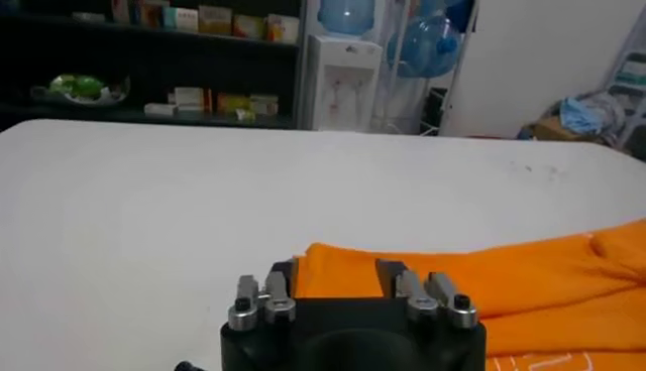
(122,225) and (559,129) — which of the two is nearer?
(122,225)

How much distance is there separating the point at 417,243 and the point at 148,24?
5.602ft

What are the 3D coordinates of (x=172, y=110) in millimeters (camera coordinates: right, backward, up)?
(-749, -1605, 381)

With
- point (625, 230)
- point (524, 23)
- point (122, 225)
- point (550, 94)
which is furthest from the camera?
point (550, 94)

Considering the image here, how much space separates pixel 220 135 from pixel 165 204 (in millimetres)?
220

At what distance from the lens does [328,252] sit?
0.310 meters

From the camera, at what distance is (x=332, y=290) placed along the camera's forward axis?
0.925ft

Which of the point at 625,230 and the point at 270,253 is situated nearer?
the point at 270,253

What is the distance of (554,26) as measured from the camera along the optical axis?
6.567ft

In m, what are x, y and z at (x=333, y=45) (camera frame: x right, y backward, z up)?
(0.033, -1.451, 0.627)

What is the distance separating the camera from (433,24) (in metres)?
1.558

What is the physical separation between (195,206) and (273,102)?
148.2cm

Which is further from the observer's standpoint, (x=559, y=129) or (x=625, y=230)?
(x=559, y=129)

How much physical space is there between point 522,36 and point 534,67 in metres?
0.235

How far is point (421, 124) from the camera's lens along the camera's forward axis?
6.747 ft

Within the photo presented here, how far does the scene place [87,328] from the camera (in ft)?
0.782

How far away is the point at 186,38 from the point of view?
1649mm

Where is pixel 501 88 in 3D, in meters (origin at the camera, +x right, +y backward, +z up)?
(1.141, -2.145, 0.654)

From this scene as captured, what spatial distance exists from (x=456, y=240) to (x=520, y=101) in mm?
2268

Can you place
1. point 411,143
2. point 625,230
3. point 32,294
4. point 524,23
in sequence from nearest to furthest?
point 32,294
point 625,230
point 411,143
point 524,23

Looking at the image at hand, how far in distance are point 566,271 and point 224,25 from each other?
5.498 feet

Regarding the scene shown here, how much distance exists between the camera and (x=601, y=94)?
218.3cm

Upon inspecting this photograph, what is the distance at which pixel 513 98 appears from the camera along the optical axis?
7.220 feet
